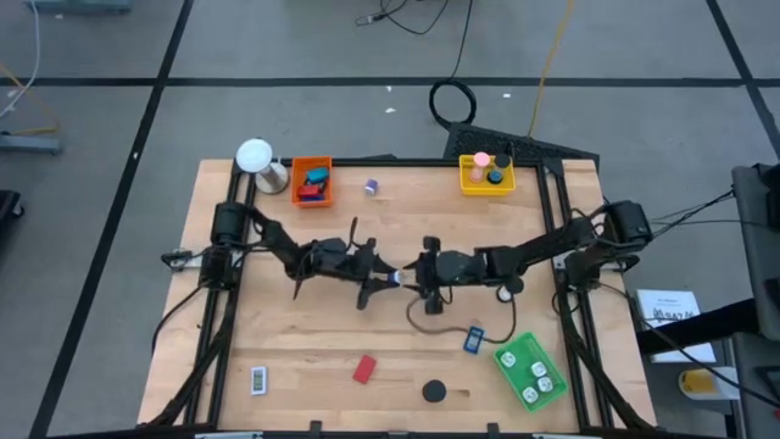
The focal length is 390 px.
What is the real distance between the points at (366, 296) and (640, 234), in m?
0.563
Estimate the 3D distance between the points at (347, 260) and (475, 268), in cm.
31.9
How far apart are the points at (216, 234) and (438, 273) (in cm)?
45.0
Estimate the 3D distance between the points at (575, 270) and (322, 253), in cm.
58.0
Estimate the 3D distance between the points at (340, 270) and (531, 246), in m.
0.441
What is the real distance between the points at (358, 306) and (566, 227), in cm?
48.7
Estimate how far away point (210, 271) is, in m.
0.889
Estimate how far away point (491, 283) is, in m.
0.792
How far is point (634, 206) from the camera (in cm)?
67.9
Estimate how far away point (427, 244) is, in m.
0.894
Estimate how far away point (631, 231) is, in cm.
66.5
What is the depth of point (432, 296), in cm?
88.5
